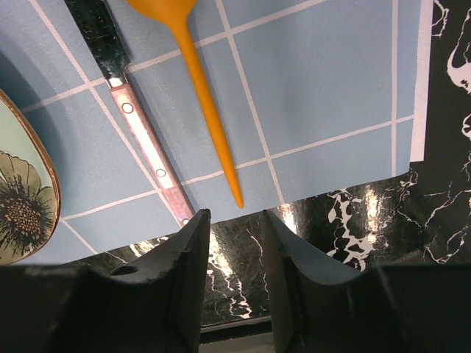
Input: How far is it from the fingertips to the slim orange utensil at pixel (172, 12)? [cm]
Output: About 10.1 cm from the slim orange utensil at pixel (172, 12).
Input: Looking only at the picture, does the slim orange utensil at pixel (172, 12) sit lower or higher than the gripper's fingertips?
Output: The slim orange utensil at pixel (172, 12) is higher in the picture.
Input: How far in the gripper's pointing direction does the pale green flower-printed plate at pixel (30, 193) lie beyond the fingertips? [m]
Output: 0.034 m ahead.
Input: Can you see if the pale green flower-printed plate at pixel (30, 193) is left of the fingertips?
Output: yes
